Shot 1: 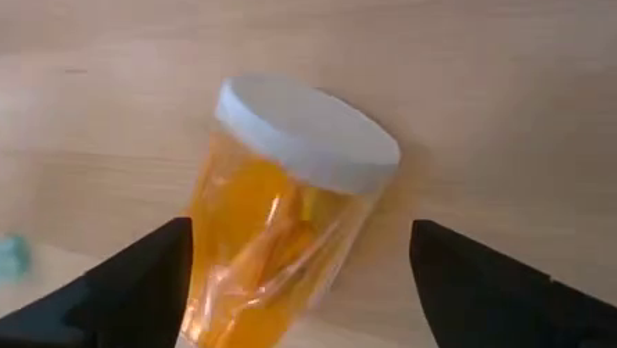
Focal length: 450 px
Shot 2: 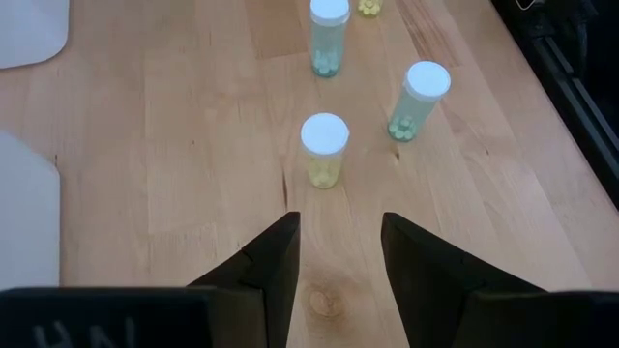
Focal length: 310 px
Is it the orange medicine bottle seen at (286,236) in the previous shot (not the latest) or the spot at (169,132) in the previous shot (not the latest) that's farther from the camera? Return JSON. {"value": "spot at (169,132) in the previous shot (not the latest)"}
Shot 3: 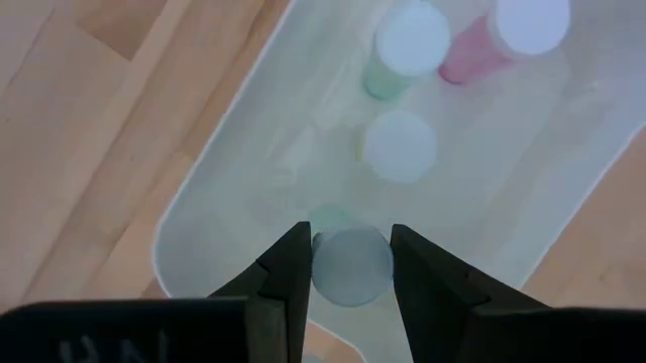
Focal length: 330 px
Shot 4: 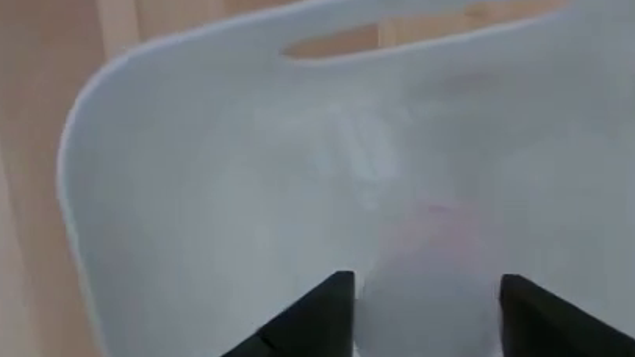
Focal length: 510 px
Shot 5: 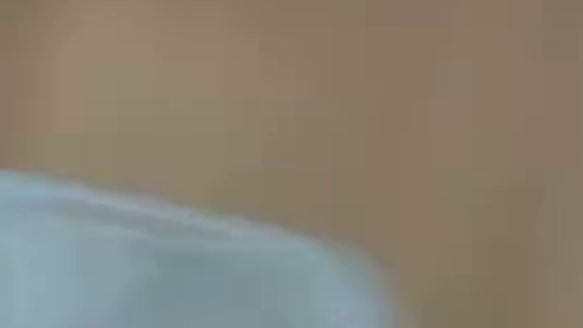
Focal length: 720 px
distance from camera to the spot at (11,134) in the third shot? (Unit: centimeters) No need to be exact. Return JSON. {"value_cm": 18}
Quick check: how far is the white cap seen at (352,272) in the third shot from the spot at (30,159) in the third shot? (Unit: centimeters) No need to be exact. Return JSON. {"value_cm": 19}
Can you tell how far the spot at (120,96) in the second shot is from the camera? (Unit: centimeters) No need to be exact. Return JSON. {"value_cm": 26}
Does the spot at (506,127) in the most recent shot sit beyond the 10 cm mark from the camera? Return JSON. {"value": true}
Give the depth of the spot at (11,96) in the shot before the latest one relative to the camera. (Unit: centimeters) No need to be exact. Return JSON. {"value_cm": 20}
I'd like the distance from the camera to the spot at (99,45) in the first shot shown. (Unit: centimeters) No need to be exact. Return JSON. {"value_cm": 18}
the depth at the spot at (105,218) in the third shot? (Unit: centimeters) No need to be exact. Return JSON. {"value_cm": 18}
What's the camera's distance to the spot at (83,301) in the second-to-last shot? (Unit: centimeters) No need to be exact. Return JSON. {"value_cm": 20}
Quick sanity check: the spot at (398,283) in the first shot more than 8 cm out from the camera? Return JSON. {"value": true}
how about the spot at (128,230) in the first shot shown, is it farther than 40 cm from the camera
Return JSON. {"value": false}
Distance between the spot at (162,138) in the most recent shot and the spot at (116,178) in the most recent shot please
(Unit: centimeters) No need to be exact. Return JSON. {"value_cm": 2}
